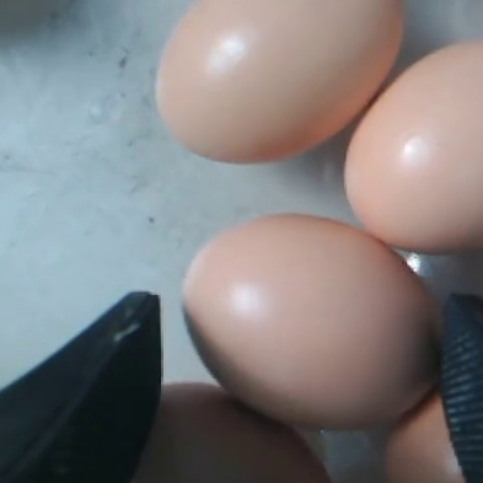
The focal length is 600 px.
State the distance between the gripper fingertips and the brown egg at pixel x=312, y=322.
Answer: 1.0 centimetres
